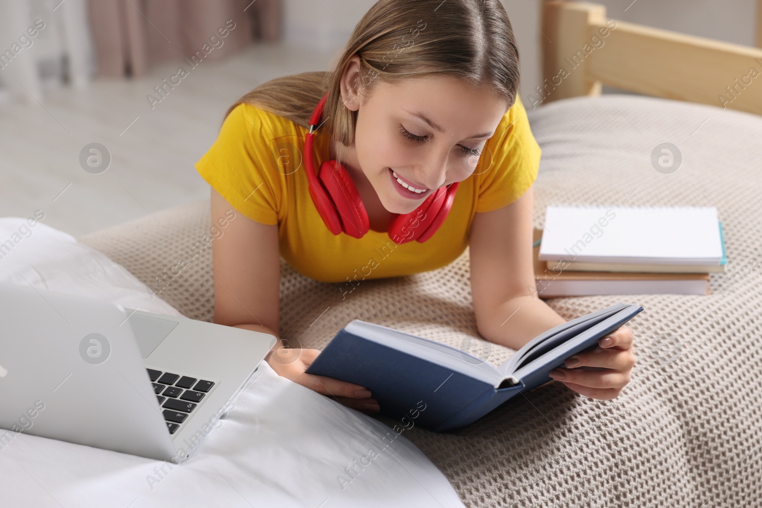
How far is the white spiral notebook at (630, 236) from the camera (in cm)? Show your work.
Edge pixels: (542, 236), (720, 236)
True size ≈ 20.1 cm
Size in the image = 720 − 542 = 178 px
Focal length ≈ 1780 px
Depth = focal length × true size / size in the image = 1780 × 20.1 / 178 = 201.0 cm
